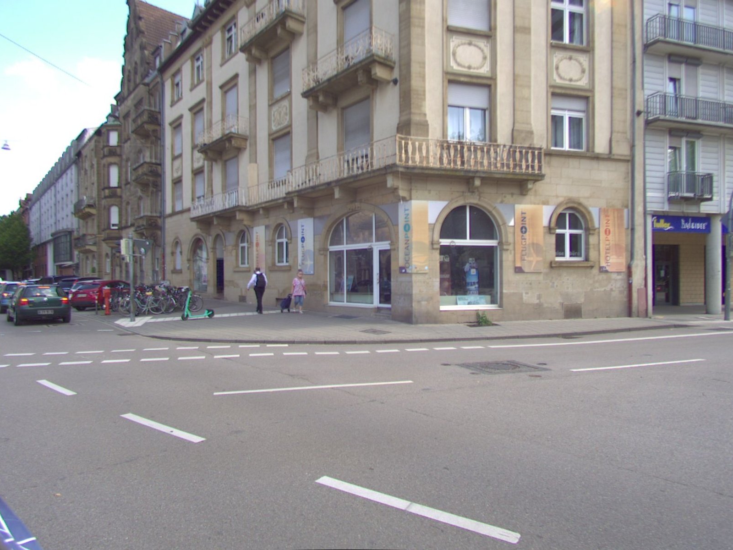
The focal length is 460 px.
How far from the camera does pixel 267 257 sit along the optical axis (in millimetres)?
20813

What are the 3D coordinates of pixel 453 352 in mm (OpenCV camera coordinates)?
(2090, 1801, 11084)

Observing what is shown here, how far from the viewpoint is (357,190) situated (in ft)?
51.3

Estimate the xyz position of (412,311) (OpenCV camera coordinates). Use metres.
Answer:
(1.42, 1.09, 14.22)

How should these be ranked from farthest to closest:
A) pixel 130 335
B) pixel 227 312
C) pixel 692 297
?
pixel 692 297
pixel 227 312
pixel 130 335

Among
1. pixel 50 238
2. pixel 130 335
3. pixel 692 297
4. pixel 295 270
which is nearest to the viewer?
pixel 130 335

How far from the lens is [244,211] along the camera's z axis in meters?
21.1

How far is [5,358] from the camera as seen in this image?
995 cm

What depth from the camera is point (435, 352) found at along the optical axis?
10.9 metres

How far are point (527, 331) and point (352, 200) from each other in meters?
7.13

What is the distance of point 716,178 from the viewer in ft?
60.4

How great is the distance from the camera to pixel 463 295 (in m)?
18.1

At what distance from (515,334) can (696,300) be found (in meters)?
15.2

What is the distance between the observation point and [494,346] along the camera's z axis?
12065mm

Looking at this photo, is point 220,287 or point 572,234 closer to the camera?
point 572,234

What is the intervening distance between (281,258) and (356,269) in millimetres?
3661

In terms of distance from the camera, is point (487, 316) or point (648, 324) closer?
point (487, 316)

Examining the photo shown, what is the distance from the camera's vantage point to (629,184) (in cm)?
1670

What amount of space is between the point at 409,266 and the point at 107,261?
40693mm

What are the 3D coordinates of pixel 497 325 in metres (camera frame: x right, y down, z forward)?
(4.25, 1.61, 15.04)

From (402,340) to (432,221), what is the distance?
4.03 m

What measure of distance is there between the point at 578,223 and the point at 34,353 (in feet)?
63.5

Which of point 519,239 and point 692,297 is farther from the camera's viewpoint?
point 692,297
